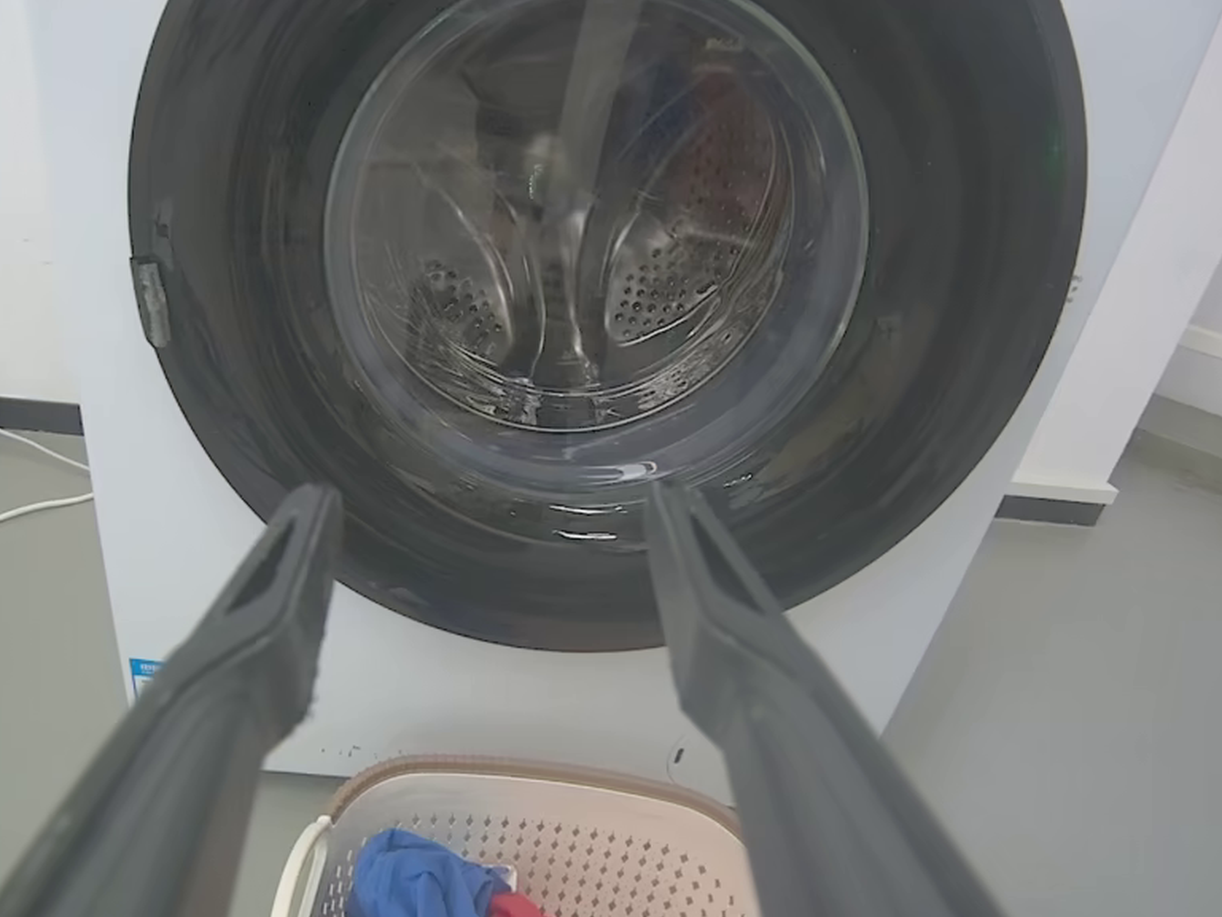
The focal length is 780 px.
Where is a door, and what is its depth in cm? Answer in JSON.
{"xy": [972, 308], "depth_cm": 41.7}
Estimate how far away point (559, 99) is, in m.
0.433
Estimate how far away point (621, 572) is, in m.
0.501
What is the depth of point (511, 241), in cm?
48.7
